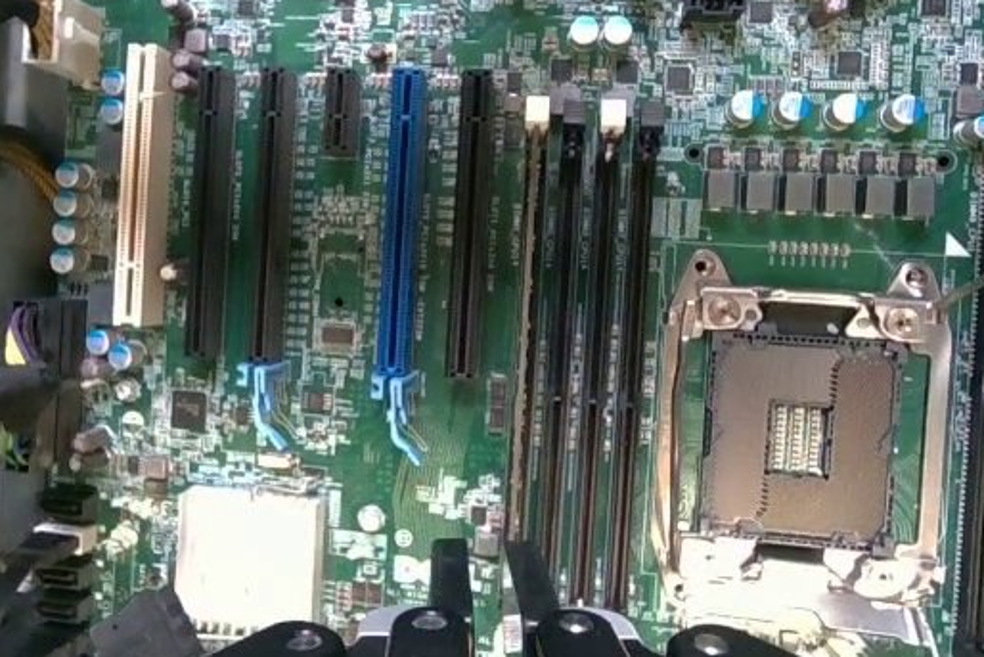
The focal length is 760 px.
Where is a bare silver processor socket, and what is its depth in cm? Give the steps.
Position in the image: (803, 445)
Edges: (792, 609), (810, 290)
Apparent size = √((810 - 792)² + (609 - 290)²) = 320 px
True size ≈ 8.8 cm
Depth = focal length × true size / apparent size = 760 × 8.8 / 320 = 20.9 cm
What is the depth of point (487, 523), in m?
0.227
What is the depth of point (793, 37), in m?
0.213
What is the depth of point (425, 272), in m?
0.230
